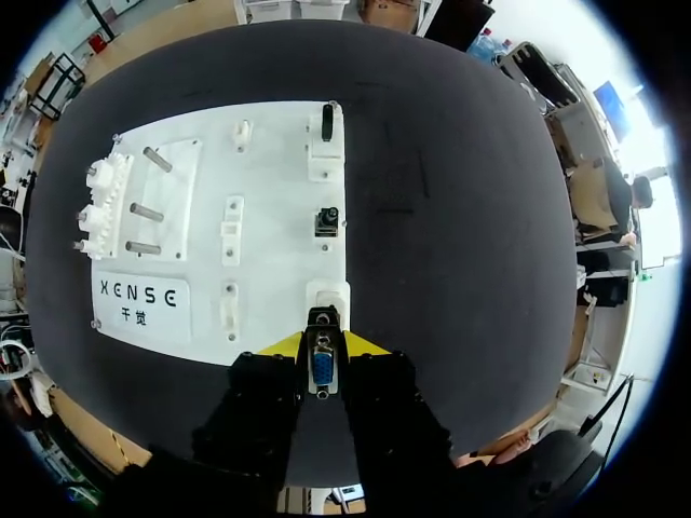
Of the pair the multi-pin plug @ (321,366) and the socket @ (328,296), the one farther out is the socket.
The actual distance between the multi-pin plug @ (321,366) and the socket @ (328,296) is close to 5.5 cm.
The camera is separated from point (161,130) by 17.6 cm.
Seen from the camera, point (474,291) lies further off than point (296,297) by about 2.8 cm.
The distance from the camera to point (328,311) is 11.5 cm.
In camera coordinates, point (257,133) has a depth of 18.7 cm.
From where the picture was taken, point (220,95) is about 19.5 cm away.
